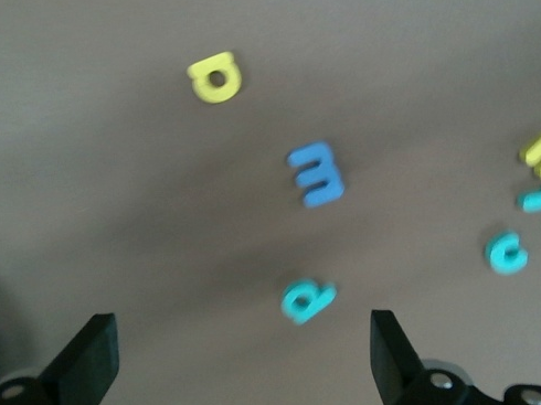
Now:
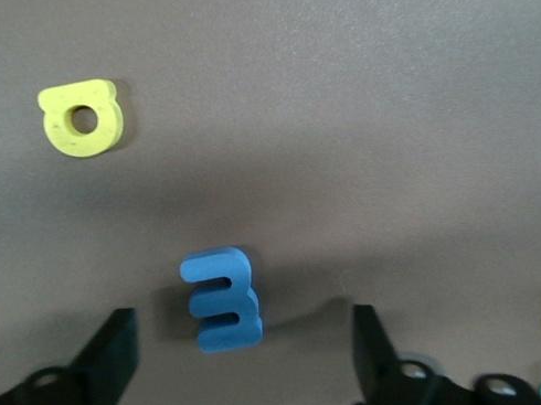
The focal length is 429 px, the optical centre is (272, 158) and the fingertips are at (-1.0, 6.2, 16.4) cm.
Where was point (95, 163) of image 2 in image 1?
[227, 104]
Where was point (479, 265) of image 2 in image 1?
[473, 126]
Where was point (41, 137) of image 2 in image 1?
[193, 93]
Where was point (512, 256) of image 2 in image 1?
[493, 118]
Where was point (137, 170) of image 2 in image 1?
[253, 104]
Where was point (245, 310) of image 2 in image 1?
[331, 178]
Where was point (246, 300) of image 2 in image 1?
[332, 172]
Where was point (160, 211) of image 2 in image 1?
[270, 126]
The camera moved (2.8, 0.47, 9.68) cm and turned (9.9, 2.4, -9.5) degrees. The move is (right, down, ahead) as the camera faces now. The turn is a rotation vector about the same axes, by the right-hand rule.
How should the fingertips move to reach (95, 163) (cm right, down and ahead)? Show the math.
Same point in image 1: (227, 104)
Lens distortion: small
With the camera's turn undone = (227, 104) rotated by (-9.9, -2.4, 9.5) degrees = (213, 170)
Parallax in x = 213 - 95 = 118 px
Pixels from centre = 213 - 272 = -59 px
Depth = (focal length * move right - pixels from centre * move ahead) / parallax = (429 * 2.8 - (-59) * 9.68) / 118 = (1201.2 - (-571.12)) / 118 = 1772.32 / 118 = 15.0 cm
Right of the camera = (x - centre x) * depth / focal length = (95 - 272) * 15.0 / 429 = -6.2 cm
Down from the camera = (y - centre y) * depth / focal length = (163 - 158) * 15.0 / 429 = 0.2 cm
From the fingertips = (right, down, depth) - fingertips = (-6.2, 0.2, 15.0) - (-1.0, 6.2, 16.4) = (-5.2, -6.0, -1.4) cm
Between the fingers? no
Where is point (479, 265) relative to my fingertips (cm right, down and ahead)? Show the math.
Same point in image 1: (473, 126)
Lens distortion: small
With the camera's turn undone = (473, 126) rotated by (-9.9, -2.4, 9.5) degrees = (450, 232)
Parallax in y = 232 - 265 = -33 px
Pixels from centre = 232 - 158 = 74 px
Depth = (focal length * move down - pixels from centre * move ahead) / parallax = (429 * 0.47 - 74 * 9.68) / (-33) = (201.63 - 716.32) / (-33) = -514.69 / (-33) = 15.6 cm
Right of the camera = (x - centre x) * depth / focal length = (479 - 272) * 15.6 / 429 = 7.5 cm
Down from the camera = (y - centre y) * depth / focal length = (265 - 158) * 15.6 / 429 = 3.9 cm
From the fingertips = (right, down, depth) - fingertips = (7.5, 3.9, 15.6) - (-1.0, 6.2, 16.4) = (8.5, -2.3, -0.8) cm
Between the fingers? no
